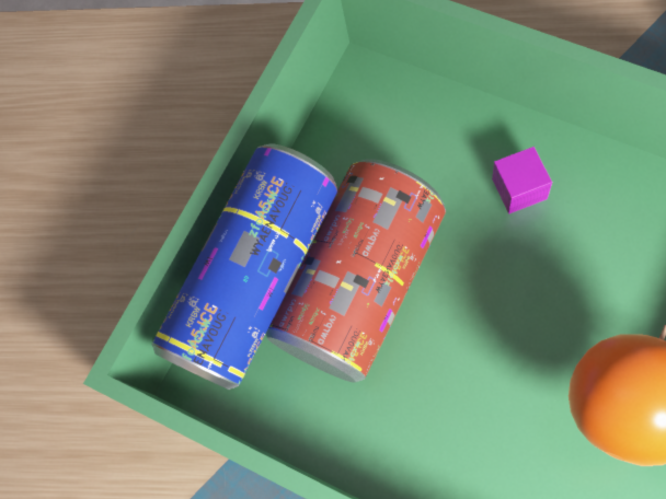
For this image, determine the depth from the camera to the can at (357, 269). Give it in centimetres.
44.0 cm.
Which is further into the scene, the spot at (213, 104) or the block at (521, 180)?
The spot at (213, 104).
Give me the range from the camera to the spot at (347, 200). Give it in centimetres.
45.9 cm.
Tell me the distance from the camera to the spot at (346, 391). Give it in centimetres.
48.3 cm.
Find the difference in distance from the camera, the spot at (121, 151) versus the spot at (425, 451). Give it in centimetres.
10.3 cm.
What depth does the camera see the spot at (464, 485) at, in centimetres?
45.5 cm.
